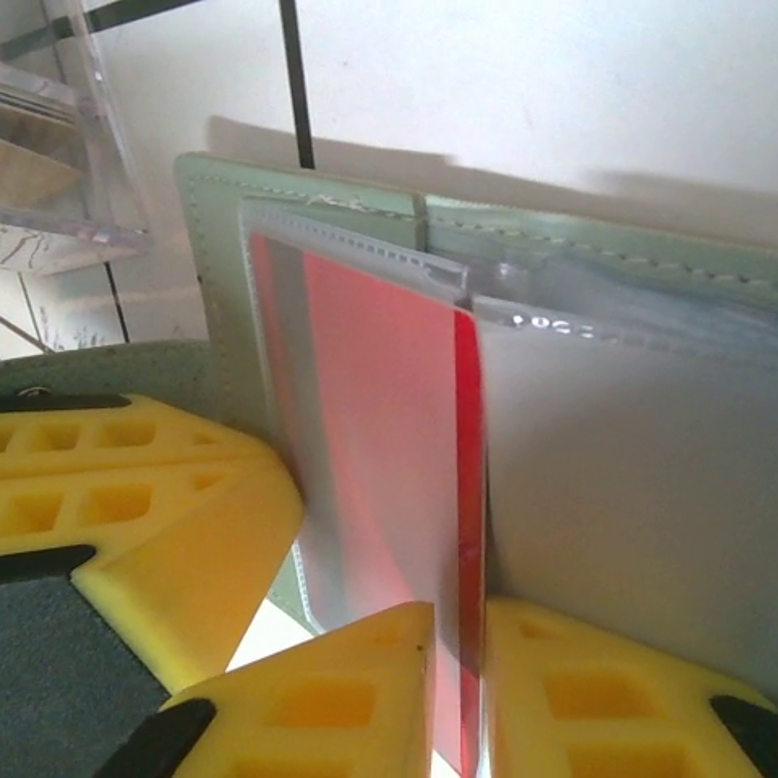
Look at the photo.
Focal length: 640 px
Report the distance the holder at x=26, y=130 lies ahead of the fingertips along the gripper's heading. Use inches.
about 3.2 in
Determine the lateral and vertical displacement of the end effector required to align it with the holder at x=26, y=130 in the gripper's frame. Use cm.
9.4 cm to the left and 6.2 cm up
